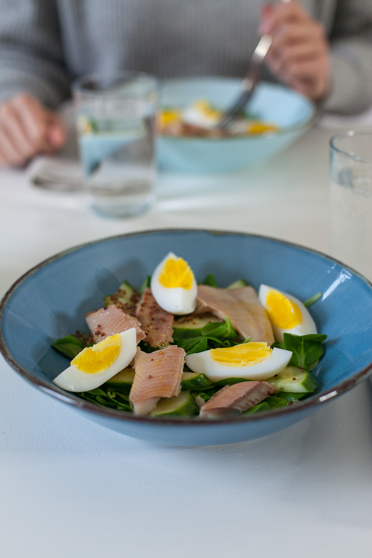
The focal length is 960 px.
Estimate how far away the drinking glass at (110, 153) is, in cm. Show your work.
Endpoints: (115, 72), (115, 217)
True size ≈ 12.7 cm
Size in pixels = 217 − 72 = 145 px
Depth = focal length × true size ÷ size in pixels = 960 × 12.7 ÷ 145 = 84.1 cm
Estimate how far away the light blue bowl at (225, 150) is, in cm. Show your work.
Endpoints: (159, 105), (314, 113)
True size ≈ 14.7 cm
Size in pixels = √((314 − 159)² + (113 − 105)²) = 155 px
Depth = focal length × true size ÷ size in pixels = 960 × 14.7 ÷ 155 = 91.0 cm
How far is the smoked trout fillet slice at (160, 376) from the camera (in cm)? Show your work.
Endpoints: (138, 347), (138, 415)
True size ≈ 4.1 cm
Size in pixels = 415 − 347 = 68 px
Depth = focal length × true size ÷ size in pixels = 960 × 4.1 ÷ 68 = 57.9 cm
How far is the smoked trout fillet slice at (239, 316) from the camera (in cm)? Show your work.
Endpoints: (197, 286), (270, 324)
True size ≈ 5.5 cm
Size in pixels = √((270 − 197)² + (324 − 286)²) = 82 px
Depth = focal length × true size ÷ size in pixels = 960 × 5.5 ÷ 82 = 64.4 cm
